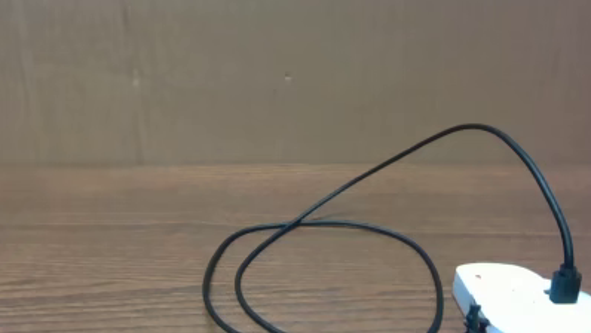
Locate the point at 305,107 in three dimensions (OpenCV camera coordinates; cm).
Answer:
(1.0, -7.4, 61.9)

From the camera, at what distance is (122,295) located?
1.280 ft

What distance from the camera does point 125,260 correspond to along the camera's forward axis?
1.428 feet

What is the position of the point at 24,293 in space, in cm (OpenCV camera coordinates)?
(-23.3, 11.0, 38.3)

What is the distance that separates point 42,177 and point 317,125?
1.204 ft

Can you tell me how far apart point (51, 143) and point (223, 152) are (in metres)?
0.240

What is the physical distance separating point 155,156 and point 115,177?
2.49 inches

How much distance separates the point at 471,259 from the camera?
0.458m

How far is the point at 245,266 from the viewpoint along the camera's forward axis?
0.433 meters

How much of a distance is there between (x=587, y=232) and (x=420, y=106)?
0.220 metres

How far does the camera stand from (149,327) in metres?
0.357

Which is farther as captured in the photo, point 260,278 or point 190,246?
point 190,246

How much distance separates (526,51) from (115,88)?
49.7 cm

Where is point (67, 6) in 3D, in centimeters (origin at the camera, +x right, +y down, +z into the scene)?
(-27.8, -19.6, 55.7)

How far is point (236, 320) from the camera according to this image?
14.56 inches

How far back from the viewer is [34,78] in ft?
1.930

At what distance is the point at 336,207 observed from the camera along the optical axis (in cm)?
54.2

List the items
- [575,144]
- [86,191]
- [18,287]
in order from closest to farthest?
1. [18,287]
2. [86,191]
3. [575,144]

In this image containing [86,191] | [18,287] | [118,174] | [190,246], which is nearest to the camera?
[18,287]

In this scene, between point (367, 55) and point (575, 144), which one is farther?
point (575, 144)

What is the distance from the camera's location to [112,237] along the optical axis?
18.48 inches

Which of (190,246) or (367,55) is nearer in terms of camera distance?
(190,246)

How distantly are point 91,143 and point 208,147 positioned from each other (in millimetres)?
162
